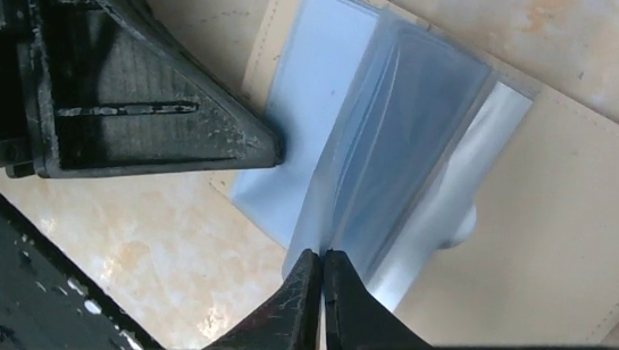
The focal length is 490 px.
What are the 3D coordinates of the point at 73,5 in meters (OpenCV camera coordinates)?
(-0.084, -0.060, 0.181)

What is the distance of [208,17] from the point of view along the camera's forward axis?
0.712 ft

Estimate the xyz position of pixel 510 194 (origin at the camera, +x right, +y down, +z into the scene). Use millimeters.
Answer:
(68, 7, 161)

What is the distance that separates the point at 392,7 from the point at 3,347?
11.60 inches

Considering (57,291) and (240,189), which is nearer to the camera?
(240,189)

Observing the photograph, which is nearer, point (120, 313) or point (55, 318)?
point (120, 313)

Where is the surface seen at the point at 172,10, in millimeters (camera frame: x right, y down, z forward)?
(-61, -74, 227)

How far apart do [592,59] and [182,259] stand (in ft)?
0.615

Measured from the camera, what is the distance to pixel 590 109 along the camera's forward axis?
5.82 inches

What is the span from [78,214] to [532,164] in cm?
22.6

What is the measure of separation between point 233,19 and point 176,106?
49mm

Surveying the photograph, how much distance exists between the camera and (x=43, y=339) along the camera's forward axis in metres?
0.288

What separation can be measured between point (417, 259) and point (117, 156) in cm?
11.9

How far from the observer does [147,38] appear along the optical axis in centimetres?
18.0

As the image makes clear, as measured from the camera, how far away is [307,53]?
0.187 metres

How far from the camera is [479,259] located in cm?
16.6

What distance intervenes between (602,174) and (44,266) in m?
0.281

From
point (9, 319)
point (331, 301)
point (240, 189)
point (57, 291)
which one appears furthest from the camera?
point (9, 319)

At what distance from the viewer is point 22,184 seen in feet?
0.955

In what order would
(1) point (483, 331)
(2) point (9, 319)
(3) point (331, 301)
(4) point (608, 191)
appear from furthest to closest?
(2) point (9, 319)
(1) point (483, 331)
(4) point (608, 191)
(3) point (331, 301)

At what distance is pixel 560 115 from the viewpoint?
15.2 cm

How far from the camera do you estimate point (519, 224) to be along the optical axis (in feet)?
0.524
